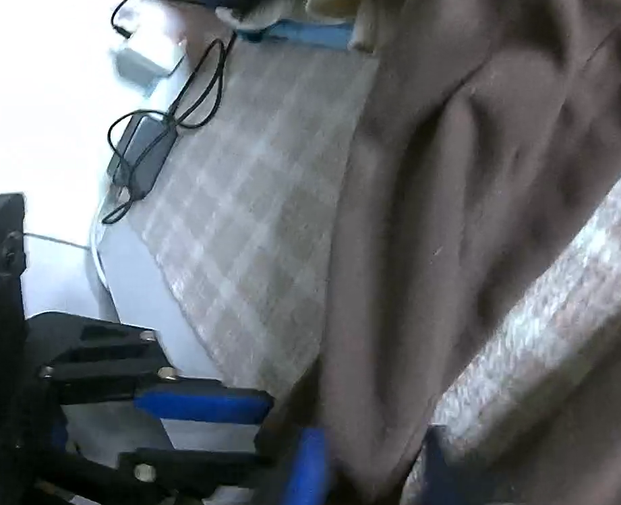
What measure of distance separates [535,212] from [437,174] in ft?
0.098

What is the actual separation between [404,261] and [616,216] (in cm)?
6.2

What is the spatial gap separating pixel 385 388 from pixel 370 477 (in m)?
0.028

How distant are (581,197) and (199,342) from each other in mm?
184

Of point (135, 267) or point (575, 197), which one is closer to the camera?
point (575, 197)

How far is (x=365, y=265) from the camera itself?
114 mm

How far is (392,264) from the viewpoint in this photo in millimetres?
111

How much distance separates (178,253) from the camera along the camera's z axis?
25.0 cm

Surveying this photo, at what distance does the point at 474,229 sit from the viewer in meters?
0.109

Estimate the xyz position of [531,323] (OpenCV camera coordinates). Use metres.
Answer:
(0.060, 0.018, 0.100)

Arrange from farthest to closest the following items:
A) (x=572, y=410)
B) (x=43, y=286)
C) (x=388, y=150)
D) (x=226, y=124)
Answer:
(x=43, y=286) > (x=226, y=124) > (x=388, y=150) > (x=572, y=410)

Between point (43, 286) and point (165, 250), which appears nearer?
point (165, 250)

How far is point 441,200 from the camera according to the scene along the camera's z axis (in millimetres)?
106

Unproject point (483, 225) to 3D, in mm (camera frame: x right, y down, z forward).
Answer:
(48, -9, 109)

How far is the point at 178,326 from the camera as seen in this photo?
0.228 m

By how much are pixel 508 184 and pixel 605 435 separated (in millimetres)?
73

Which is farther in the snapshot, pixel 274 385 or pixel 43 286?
pixel 43 286

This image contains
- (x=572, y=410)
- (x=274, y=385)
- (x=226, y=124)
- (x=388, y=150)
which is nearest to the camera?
(x=572, y=410)

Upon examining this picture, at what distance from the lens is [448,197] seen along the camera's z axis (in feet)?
0.347

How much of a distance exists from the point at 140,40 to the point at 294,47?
174 mm

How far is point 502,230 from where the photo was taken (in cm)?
10.8

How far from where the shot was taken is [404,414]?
10.3cm

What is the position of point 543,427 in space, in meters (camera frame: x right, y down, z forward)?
(0.061, 0.044, 0.089)
